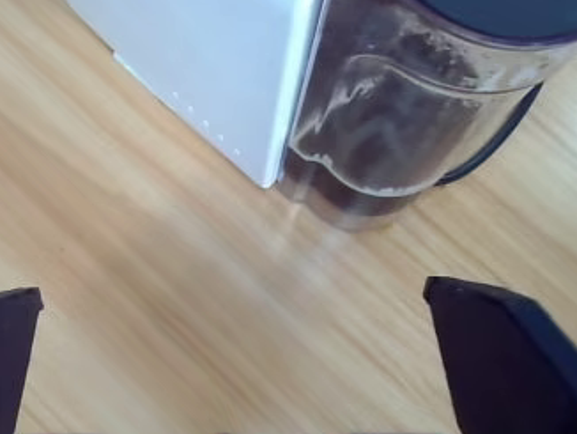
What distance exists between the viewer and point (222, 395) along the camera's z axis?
0.272 metres

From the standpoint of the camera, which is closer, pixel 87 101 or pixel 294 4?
pixel 294 4

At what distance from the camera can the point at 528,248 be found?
0.320 m

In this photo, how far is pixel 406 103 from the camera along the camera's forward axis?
0.191 meters

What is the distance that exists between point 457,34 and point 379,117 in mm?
53

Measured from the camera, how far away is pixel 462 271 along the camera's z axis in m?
0.311

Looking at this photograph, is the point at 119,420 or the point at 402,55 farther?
the point at 119,420

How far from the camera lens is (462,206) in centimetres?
32.4

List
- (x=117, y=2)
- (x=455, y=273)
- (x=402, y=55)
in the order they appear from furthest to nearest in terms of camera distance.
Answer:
(x=455, y=273) → (x=117, y=2) → (x=402, y=55)

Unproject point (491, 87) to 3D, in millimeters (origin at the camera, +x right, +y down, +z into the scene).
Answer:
(58, -36, 172)

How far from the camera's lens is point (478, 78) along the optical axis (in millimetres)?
167

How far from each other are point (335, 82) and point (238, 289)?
131mm

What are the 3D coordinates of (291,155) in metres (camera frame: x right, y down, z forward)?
(0.001, -0.030, 0.270)

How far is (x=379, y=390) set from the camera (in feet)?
0.931

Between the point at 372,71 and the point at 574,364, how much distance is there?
0.125 meters

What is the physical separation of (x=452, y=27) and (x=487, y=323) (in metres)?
0.086

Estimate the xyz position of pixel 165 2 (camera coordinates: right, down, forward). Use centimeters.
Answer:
(-5.2, -8.9, 23.7)

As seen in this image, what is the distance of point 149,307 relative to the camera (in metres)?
0.283

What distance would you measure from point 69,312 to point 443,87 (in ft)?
0.702

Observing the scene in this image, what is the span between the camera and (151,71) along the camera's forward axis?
306 millimetres

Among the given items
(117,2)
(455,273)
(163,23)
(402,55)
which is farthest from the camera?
(455,273)

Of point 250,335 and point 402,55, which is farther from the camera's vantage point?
point 250,335
